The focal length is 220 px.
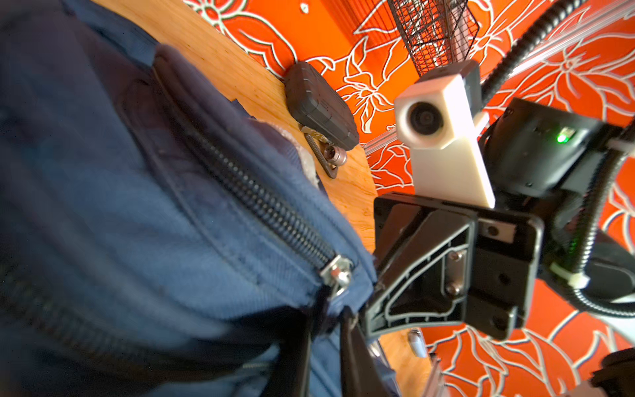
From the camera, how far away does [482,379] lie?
0.65m

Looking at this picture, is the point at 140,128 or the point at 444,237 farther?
the point at 444,237

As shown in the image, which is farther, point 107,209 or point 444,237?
point 444,237

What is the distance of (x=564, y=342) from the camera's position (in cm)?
56.7

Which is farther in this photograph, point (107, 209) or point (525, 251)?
point (525, 251)

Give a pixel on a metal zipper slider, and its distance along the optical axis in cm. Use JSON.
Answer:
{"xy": [338, 273], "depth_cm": 8.8}

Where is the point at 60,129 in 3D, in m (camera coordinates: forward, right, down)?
(0.060, -0.071, -0.016)

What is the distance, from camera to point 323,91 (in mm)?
545

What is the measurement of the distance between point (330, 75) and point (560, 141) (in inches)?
21.15

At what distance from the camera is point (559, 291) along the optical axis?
0.591 feet

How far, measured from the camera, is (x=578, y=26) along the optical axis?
63.2 cm

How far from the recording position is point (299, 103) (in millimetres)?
485

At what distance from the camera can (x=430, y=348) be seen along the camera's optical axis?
0.73m

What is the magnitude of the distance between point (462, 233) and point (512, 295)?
4.2 centimetres

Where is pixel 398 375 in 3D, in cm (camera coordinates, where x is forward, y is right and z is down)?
(47.8, 16.3, 37.1)

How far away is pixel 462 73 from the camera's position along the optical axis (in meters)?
0.11

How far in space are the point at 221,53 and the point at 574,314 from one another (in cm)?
98.2

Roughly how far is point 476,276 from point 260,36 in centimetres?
53.5
